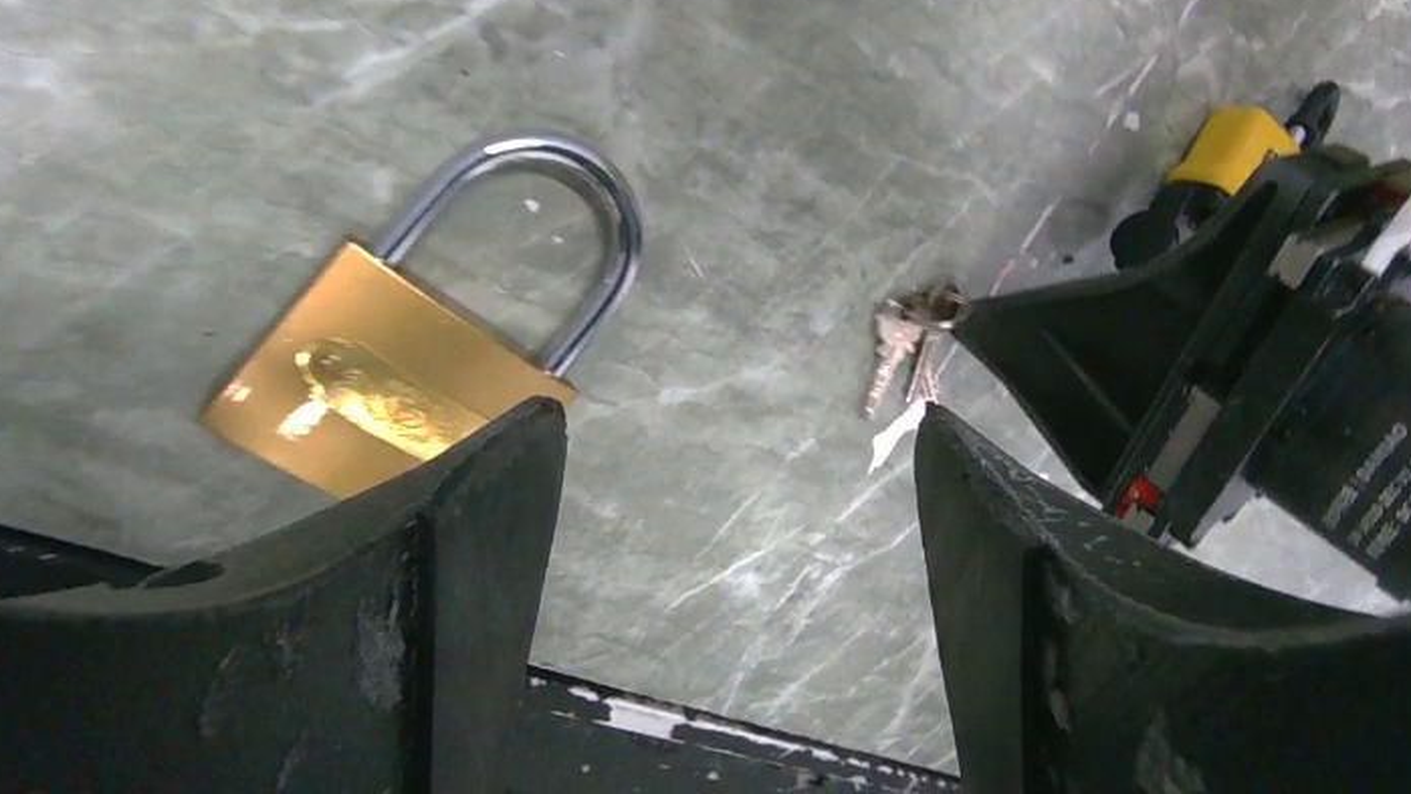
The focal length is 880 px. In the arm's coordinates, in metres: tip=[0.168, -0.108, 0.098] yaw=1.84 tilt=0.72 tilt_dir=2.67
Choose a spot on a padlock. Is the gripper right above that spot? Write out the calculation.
Padlock: at (376, 378)
Going straight down, the gripper lands at: (568, 264)
Offset right in the image ≈ -0.050 m
Offset up in the image ≈ -0.014 m
Image right, in the arm's axes = (cos(yaw), sin(yaw)) = (cos(1.84), sin(1.84)) = (-0.266, 0.964)
Image up, in the arm's axes = (-sin(yaw), cos(yaw)) = (-0.964, -0.266)
Move = offset right × image right + offset up × image up = -0.050 × (-0.266, 0.964) + (-0.014) × (-0.964, -0.266) = (0.027, -0.044) m
Goal = tip + move = (0.168, -0.108) + (0.027, -0.044) = (0.195, -0.152) m
Length of the move = √(0.027² + (-0.044)²) = 0.052 m
Lined up (within 0.02 m)? 0.052 ≥ 0.02, so no
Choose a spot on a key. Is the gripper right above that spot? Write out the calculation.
Key: at (899, 330)
Going straight down, the gripper lands at: (568, 264)
Offset right in the image ≈ 0.108 m
Offset up in the image ≈ -0.039 m
Image right, in the arm's axes = (cos(yaw), sin(yaw)) = (cos(1.84), sin(1.84)) = (-0.266, 0.964)
Image up, in the arm's axes = (-sin(yaw), cos(yaw)) = (-0.964, -0.266)
Move = offset right × image right + offset up × image up = 0.108 × (-0.266, 0.964) + (-0.039) × (-0.964, -0.266) = (0.009, 0.114) m
Goal = tip + move = (0.168, -0.108) + (0.009, 0.114) = (0.177, 0.006) m
Length of the move = √(0.009² + 0.114²) = 0.114 m
Lined up (within 0.02 m)? 0.114 ≥ 0.02, so no
